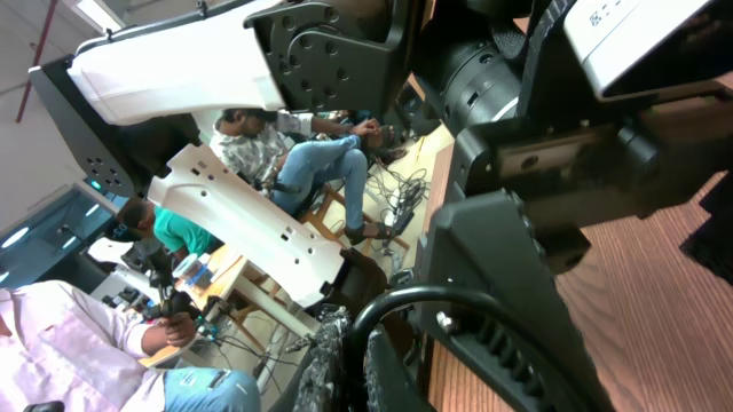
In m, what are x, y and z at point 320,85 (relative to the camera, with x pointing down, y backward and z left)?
(-0.063, -0.197, 0.023)

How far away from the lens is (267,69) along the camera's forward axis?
20.8 cm

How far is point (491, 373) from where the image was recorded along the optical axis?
111 mm

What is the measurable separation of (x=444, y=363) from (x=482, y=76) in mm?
358

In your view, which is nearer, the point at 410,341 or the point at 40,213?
the point at 410,341

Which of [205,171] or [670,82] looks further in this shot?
[205,171]

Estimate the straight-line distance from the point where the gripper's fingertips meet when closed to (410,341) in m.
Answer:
0.367

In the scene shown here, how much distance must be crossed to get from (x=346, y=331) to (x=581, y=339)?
2.13 inches

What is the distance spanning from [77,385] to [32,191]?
384.5 centimetres

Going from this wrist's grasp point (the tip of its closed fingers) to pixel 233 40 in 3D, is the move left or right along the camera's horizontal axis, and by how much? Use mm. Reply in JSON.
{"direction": "left", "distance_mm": 73}

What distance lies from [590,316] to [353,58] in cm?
32.5

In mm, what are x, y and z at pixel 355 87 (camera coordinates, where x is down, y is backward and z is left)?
(-60, -190, 4)

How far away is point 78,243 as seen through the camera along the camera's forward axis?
3.922m

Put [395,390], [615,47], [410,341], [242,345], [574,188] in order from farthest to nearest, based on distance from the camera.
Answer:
[242,345]
[410,341]
[574,188]
[615,47]
[395,390]

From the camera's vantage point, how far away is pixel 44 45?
3594mm

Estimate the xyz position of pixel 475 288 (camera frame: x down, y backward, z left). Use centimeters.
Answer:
(2.2, -9.5, -2.9)

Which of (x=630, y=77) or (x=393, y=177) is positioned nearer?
(x=630, y=77)

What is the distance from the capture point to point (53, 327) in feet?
3.413

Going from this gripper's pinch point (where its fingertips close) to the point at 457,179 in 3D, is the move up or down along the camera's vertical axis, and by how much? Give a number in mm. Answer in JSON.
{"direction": "up", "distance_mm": 43}

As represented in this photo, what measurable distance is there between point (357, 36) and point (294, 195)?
176.9cm

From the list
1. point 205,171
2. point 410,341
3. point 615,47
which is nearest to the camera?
point 615,47

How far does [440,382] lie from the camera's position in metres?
0.411

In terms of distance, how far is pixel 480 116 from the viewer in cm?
15.3

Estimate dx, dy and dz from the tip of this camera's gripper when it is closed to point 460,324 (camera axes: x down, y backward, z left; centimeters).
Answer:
(0.5, -2.7, -3.2)

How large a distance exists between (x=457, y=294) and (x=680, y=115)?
0.094 metres

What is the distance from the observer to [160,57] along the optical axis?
0.794ft

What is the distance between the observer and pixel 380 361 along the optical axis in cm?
7.0
